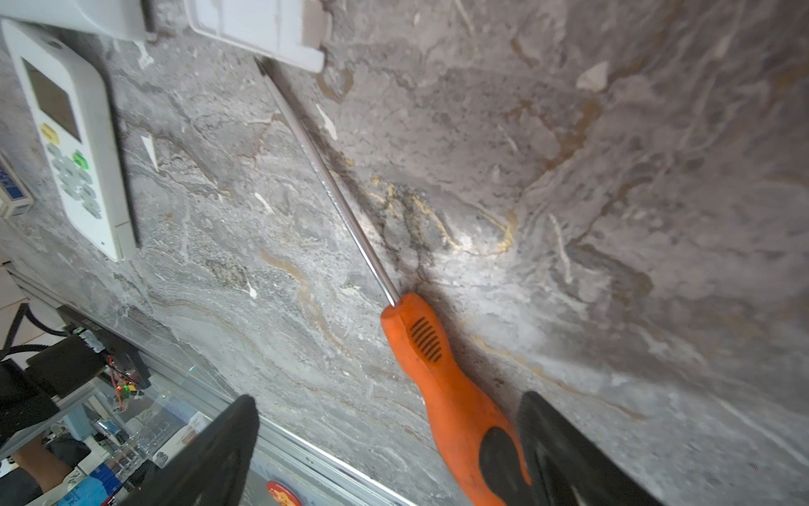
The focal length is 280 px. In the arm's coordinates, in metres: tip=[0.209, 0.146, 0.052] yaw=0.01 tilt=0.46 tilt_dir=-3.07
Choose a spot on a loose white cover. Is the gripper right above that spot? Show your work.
Loose white cover: at (262, 21)
Spot straight below the gripper: (405, 363)
Offset right in the image ~ -0.064 m
Offset up in the image ~ 0.107 m
Image right, in the arm's axes = (cos(yaw), sin(yaw)) = (cos(0.01), sin(0.01)) = (1.000, 0.010)
Image up, in the arm's axes = (-sin(yaw), cos(yaw)) = (-0.010, 1.000)
Move = offset right * image right + offset up * image up = -0.064 * (1.000, 0.010) + 0.107 * (-0.010, 1.000) = (-0.065, 0.106) m
Target = tip + move = (0.209, 0.146) + (-0.065, 0.106) = (0.144, 0.252) m
Distance to move = sqrt((-0.065)**2 + 0.106**2) = 0.124 m
Lined up (within 0.02 m)? 0.124 >= 0.02, so no
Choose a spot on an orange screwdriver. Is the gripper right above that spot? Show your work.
Orange screwdriver: at (441, 385)
Spot straight below the gripper: (405, 363)
Offset right in the image ~ 0.014 m
Offset up in the image ~ -0.006 m
Image right, in the arm's axes = (cos(yaw), sin(yaw)) = (cos(0.01), sin(0.01)) = (1.000, 0.010)
Image up, in the arm's axes = (-sin(yaw), cos(yaw)) = (-0.010, 1.000)
Move = offset right * image right + offset up * image up = 0.014 * (1.000, 0.010) + (-0.006) * (-0.010, 1.000) = (0.014, -0.006) m
Target = tip + move = (0.209, 0.146) + (0.014, -0.006) = (0.223, 0.140) m
Distance to move = sqrt(0.014**2 + (-0.006)**2) = 0.015 m
Lined up (within 0.02 m)? 0.015 < 0.02, so yes
